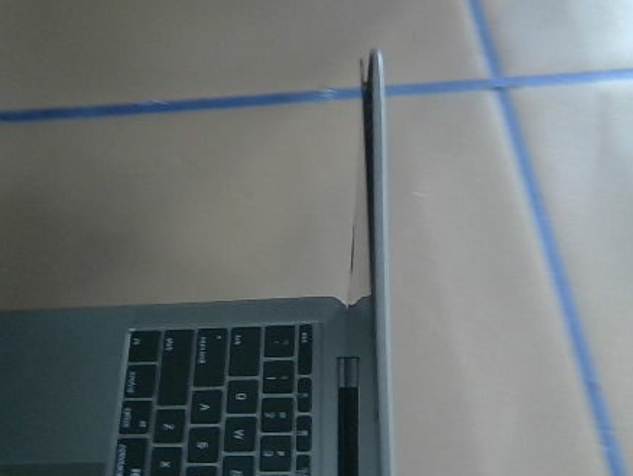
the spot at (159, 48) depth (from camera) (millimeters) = 503
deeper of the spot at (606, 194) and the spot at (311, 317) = spot at (606, 194)
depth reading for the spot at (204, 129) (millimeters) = 476
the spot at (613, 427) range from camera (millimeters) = 405
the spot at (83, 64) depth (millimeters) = 491
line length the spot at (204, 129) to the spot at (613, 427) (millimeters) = 332
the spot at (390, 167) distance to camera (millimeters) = 476
